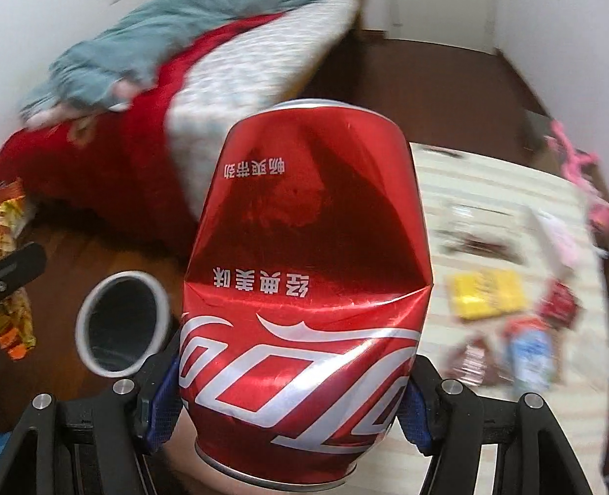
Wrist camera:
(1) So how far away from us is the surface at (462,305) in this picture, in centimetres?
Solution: 32.9 cm
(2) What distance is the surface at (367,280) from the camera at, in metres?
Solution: 0.077 m
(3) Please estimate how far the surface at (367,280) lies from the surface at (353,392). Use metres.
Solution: 0.028 m
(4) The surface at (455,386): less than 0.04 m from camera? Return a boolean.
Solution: false
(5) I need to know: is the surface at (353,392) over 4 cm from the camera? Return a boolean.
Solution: true
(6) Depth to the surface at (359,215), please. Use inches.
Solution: 3.0 in
